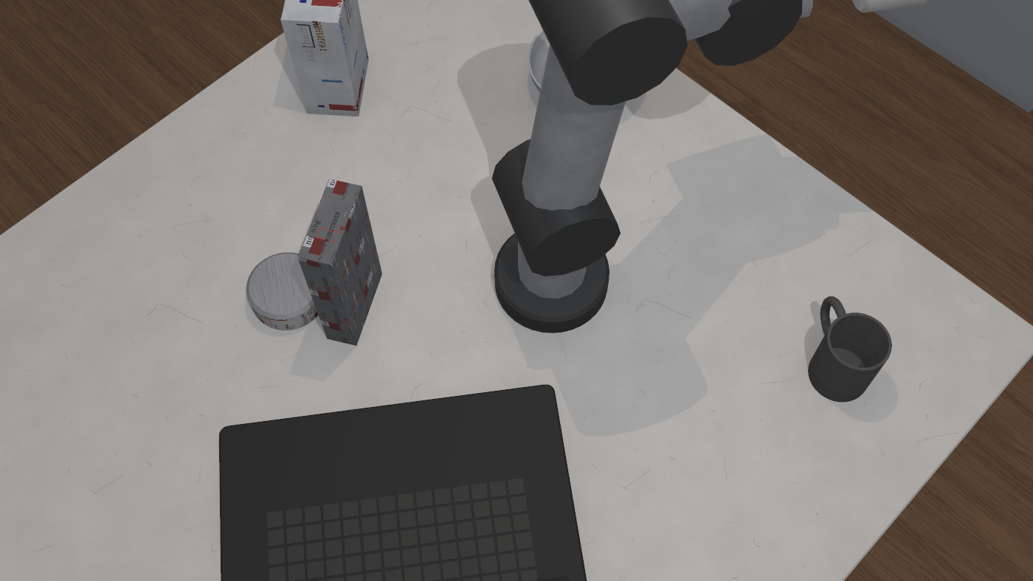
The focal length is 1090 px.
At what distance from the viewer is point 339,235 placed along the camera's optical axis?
1.068 metres

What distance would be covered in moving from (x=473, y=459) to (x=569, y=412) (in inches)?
4.65

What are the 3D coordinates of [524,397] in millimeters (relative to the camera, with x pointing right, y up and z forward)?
(9, -114, 1174)

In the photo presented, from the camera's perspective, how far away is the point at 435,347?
1215mm

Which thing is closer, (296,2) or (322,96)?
(296,2)

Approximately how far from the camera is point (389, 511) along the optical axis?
3.658ft

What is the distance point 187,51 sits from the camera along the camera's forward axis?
2595mm

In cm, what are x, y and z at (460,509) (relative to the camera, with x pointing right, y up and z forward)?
(-5.8, -22.3, 111.6)

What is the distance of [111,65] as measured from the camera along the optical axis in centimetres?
257.7

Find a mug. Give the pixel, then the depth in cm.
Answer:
[853,347], 119.7 cm

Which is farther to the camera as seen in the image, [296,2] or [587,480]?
[296,2]

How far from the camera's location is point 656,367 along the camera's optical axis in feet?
3.947

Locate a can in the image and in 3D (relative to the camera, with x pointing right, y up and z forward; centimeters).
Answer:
(280,293), at (-26.0, -0.3, 120.8)

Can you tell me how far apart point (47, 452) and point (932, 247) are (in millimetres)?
1837

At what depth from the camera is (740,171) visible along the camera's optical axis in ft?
4.344

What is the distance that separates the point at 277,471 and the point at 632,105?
621 millimetres

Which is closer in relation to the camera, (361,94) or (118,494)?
(118,494)

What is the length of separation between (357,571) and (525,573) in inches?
6.58

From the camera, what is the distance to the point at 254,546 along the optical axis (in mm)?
1099
